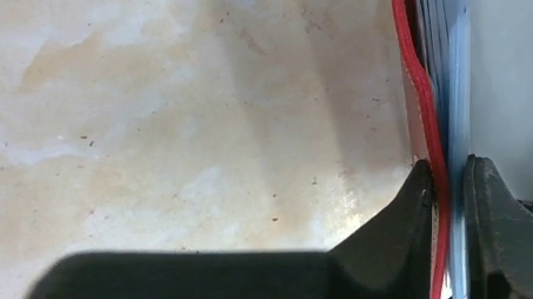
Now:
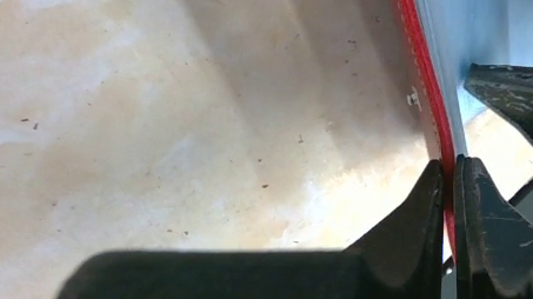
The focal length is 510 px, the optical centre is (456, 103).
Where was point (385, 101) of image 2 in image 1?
[396, 156]
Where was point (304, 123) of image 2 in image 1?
[320, 167]
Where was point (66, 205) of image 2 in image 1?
[101, 214]
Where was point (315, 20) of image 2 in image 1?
[346, 78]
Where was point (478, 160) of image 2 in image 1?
moved
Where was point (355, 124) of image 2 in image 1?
[366, 173]
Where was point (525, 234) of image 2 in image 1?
on the gripper
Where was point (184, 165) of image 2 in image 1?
[207, 192]
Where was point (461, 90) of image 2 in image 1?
hidden
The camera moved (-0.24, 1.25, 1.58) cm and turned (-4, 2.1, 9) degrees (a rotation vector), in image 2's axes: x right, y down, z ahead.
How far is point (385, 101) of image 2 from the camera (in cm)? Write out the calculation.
In image 1: (396, 156)
Lens distortion: small
Without the rotation = (396, 156) rotated by (4, -2.1, -9) degrees = (384, 131)
Parallax in y = 131 - 101 = 30 px
Pixels from centre = 131 - 103 = 28 px
Depth = (focal length * move down - pixels from centre * move ahead) / parallax = (510 * 1.25 - 28 * 1.58) / 30 = (637.5 - 44.24) / 30 = 593.26 / 30 = 19.8 cm
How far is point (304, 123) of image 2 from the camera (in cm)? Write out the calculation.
In image 1: (320, 167)
Lens distortion: small
Without the rotation = (320, 167) rotated by (4, -2.1, -9) degrees = (310, 154)
Parallax in y = 154 - 123 = 31 px
Pixels from centre = 154 - 103 = 51 px
Depth = (focal length * move down - pixels from centre * move ahead) / parallax = (510 * 1.25 - 51 * 1.58) / 31 = (637.5 - 80.58) / 31 = 556.92 / 31 = 18.0 cm
